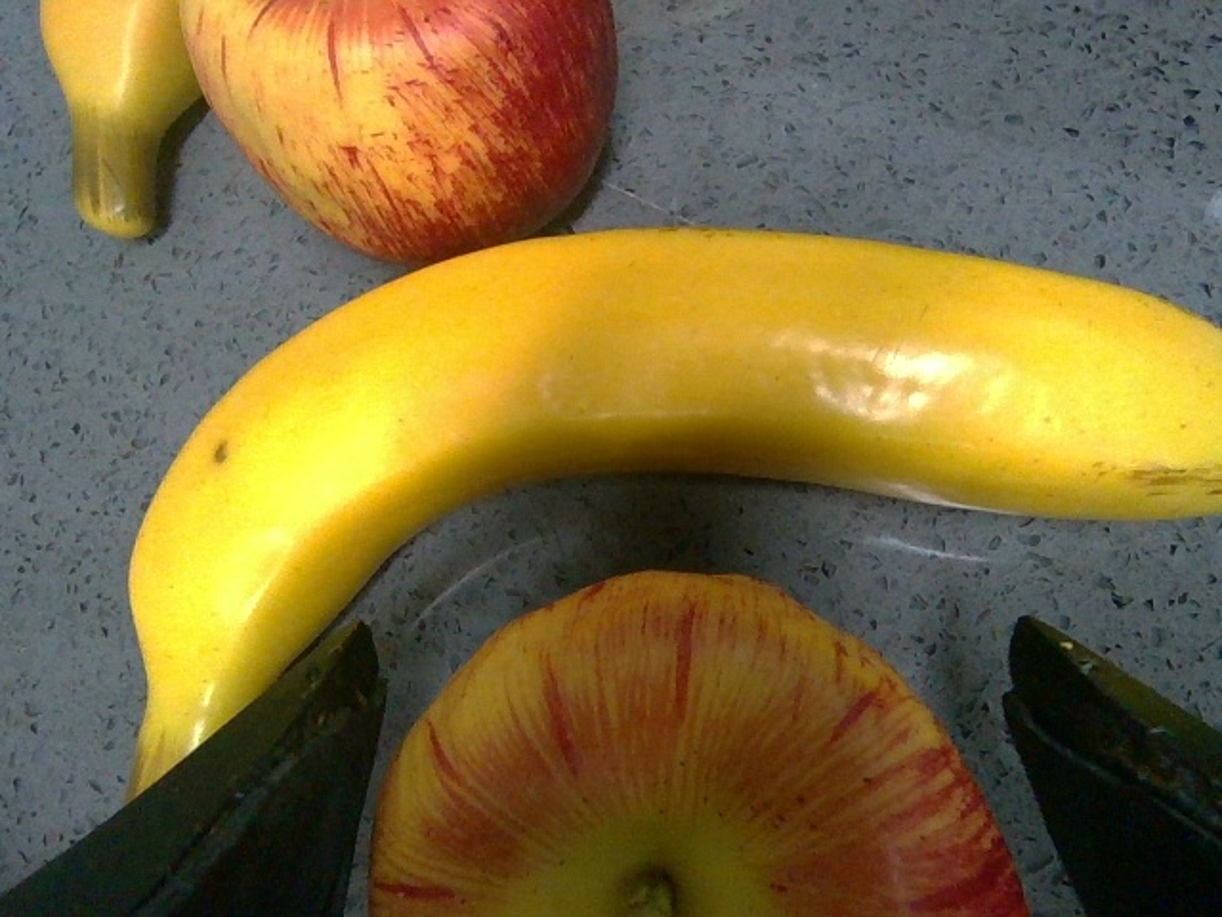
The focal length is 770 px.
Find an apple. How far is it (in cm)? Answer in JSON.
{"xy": [688, 767], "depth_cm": 7.0}
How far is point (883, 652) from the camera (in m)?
0.13
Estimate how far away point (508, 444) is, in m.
0.12
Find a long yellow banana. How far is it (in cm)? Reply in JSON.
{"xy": [669, 383], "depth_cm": 11.1}
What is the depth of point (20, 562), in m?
0.16
